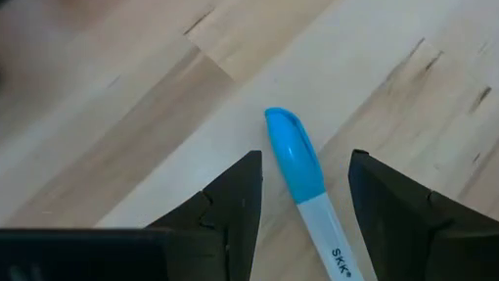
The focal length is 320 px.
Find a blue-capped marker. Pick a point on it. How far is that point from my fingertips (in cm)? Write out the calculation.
Where the fingertips would meet: at (308, 167), depth ≈ 11.0 cm
Blue-capped marker: at (293, 148), depth ≈ 12.2 cm
Ahead = object depth - fingertip depth = 12.2 - 11.0 = 1.2 cm
Right of the fingertips ≈ -0.5 cm
Down from the fingertips ≈ -0.5 cm
Distance = √(ahead² + right² + down²) = √(1.2² + (-0.5)² + (-0.5)²) = 1.4 cm
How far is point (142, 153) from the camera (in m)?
0.13
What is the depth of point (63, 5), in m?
0.15
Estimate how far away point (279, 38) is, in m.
0.15
